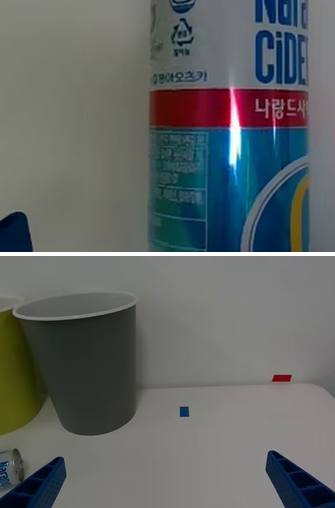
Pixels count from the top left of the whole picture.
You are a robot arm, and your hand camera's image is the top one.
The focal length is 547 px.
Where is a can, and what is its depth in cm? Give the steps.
Location: (230, 177)
Edge pixels: (150, 174), (307, 174)
Size in the image = 307 − 150 = 157 px
Actual size ≈ 4.8 cm
Depth = focal length × actual size ÷ size in the image = 547 × 4.8 ÷ 157 = 16.7 cm
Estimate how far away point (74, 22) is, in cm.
22.4
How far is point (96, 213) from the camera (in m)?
0.22
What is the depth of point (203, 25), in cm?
15.8
